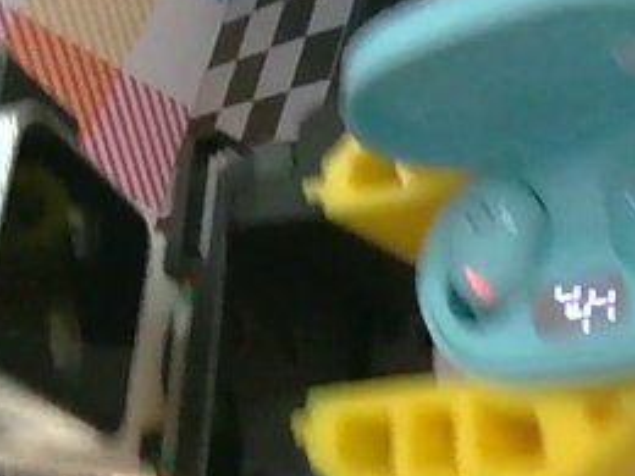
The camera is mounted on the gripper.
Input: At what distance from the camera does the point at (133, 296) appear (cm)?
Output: Around 16.1 cm.
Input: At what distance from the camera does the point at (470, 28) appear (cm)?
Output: Around 13.2 cm.
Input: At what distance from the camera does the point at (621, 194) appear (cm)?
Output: Around 14.7 cm.
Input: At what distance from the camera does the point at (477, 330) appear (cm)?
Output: Around 15.3 cm.
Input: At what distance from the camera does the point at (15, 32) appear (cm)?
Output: Around 71.6 cm.
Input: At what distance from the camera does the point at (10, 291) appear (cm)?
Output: Around 13.2 cm.
